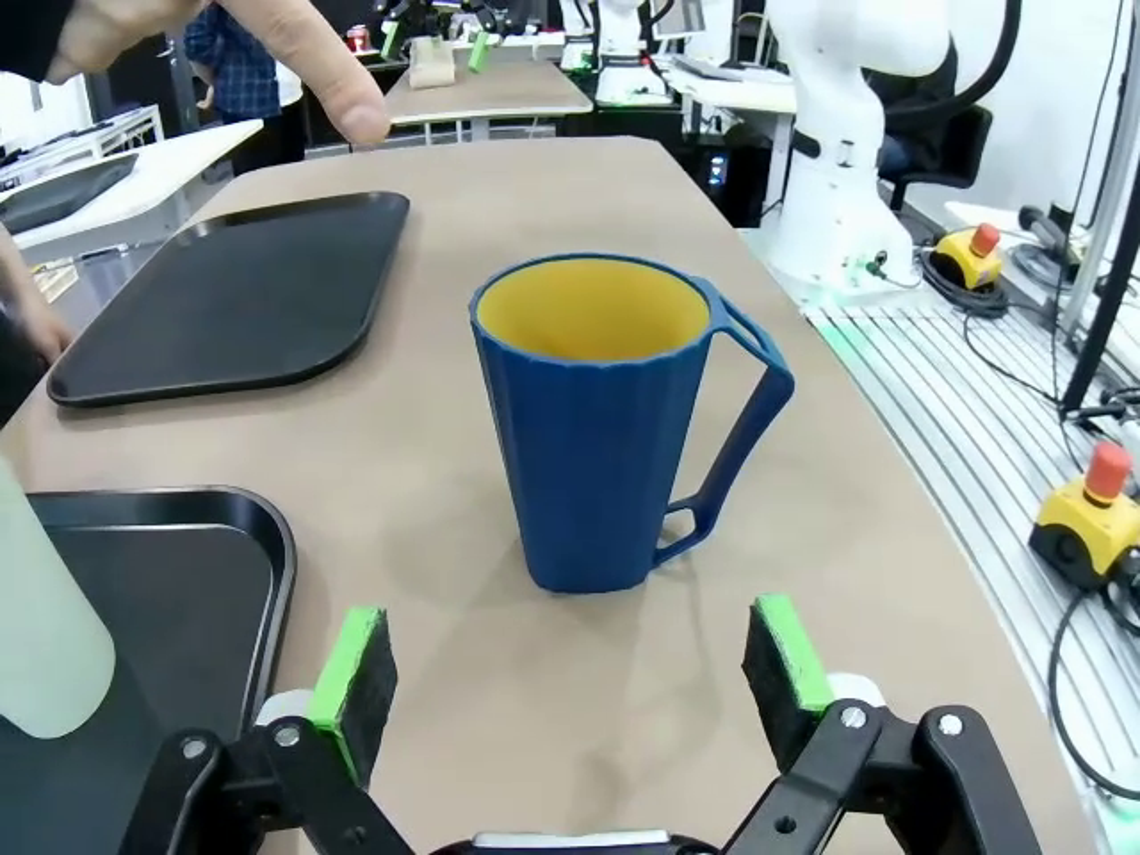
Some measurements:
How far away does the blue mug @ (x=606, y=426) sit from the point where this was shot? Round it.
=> about 19 cm
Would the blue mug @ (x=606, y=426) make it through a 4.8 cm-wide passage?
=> no
